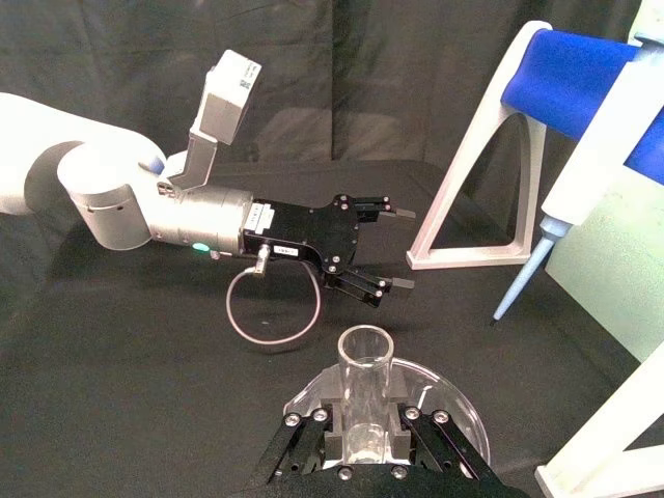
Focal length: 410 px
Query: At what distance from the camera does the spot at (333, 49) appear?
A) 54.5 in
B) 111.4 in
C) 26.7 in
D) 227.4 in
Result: C)
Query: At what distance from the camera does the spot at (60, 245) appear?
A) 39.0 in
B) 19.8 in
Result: B)
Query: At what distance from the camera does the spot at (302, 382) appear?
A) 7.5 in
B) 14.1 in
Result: B)
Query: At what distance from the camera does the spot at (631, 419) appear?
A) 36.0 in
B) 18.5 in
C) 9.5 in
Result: C)
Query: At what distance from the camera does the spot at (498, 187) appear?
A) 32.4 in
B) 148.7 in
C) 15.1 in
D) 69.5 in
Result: A)
